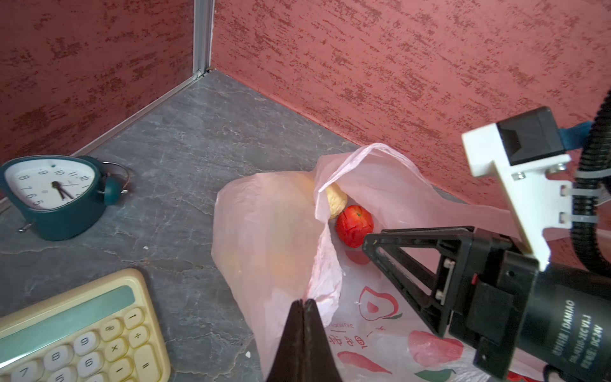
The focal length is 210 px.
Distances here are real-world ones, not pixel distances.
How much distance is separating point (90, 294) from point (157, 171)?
192mm

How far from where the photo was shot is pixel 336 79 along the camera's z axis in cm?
58.8

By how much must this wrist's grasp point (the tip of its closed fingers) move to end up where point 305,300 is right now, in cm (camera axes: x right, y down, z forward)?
(0.2, -0.7, -0.3)

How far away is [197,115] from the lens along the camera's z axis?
0.478 metres

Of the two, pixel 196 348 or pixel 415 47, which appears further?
pixel 415 47

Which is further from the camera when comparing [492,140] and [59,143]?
[59,143]

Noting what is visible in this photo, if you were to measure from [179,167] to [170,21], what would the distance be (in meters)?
0.321

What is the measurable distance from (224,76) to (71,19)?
0.338 meters

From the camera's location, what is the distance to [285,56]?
22.78 inches

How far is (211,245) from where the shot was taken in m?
0.302

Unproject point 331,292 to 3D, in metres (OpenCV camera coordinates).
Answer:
(0.015, 0.050, 0.111)

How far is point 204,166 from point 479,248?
410 mm

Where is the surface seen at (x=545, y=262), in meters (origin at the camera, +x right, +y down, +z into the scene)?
(0.140, 0.039, 0.123)

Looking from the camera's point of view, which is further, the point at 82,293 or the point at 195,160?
the point at 195,160

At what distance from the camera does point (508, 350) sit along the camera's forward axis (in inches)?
4.42

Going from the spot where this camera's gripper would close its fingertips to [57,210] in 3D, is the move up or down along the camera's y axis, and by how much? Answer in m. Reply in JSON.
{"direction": "up", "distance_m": 0.030}

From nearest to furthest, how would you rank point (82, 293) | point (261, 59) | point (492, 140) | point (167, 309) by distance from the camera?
point (492, 140) < point (82, 293) < point (167, 309) < point (261, 59)

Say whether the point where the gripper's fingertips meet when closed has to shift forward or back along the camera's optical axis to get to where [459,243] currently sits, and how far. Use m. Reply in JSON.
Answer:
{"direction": "forward", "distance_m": 0.043}

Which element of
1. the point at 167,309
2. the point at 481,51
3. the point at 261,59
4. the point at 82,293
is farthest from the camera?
the point at 261,59

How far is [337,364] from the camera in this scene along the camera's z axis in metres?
0.220

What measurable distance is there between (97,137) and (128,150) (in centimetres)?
10.8

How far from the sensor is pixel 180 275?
0.289 m

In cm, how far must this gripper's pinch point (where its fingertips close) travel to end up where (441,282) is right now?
10.9

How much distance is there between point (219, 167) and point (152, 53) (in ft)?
0.926

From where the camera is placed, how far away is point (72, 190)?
0.839 ft

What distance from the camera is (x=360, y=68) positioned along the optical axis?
55.8 centimetres

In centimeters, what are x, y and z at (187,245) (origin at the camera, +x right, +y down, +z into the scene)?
(-16.9, 7.6, 31.4)
